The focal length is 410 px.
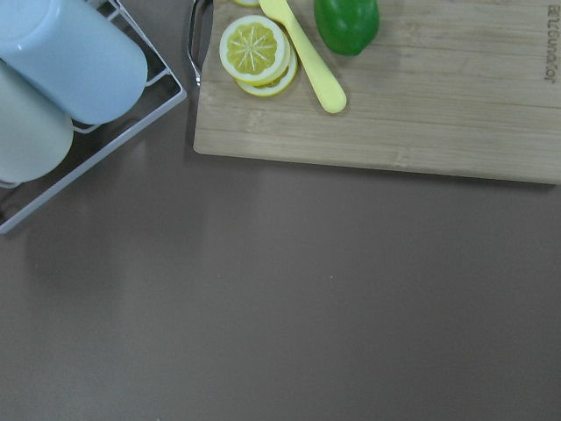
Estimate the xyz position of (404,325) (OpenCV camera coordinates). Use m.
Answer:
(0.099, 0.090, 0.325)

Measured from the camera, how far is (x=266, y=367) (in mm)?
328

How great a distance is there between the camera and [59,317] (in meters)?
0.337

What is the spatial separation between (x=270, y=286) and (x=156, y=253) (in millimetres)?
100

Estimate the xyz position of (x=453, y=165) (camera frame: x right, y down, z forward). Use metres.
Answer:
(0.136, -0.038, 0.321)

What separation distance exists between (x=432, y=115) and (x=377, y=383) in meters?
0.218

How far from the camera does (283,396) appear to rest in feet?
1.067

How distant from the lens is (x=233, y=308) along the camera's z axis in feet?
1.097

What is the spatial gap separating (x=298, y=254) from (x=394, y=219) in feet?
0.270

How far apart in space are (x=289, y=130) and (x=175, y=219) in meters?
0.121

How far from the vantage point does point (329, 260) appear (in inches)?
13.09

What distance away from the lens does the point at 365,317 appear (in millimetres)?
328

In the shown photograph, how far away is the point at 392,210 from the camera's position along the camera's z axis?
13.00 inches

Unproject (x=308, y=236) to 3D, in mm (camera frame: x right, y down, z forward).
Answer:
(23, 19, 335)

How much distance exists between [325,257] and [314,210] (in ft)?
0.131

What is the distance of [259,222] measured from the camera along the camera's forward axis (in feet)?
1.110

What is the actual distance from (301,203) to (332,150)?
5.0 cm

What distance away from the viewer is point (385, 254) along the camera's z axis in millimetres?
329

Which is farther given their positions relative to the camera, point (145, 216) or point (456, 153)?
point (145, 216)
